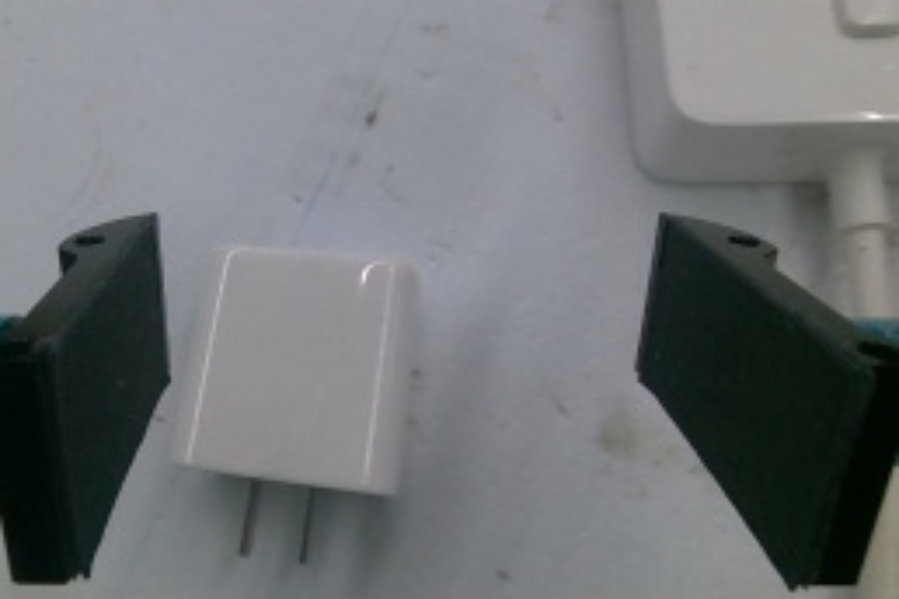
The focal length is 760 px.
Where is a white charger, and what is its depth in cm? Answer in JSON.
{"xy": [301, 367], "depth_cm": 15.6}
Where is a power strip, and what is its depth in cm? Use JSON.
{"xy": [848, 5], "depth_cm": 16.1}
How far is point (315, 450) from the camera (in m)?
0.15
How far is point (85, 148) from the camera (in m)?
0.21
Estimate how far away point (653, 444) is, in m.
0.17
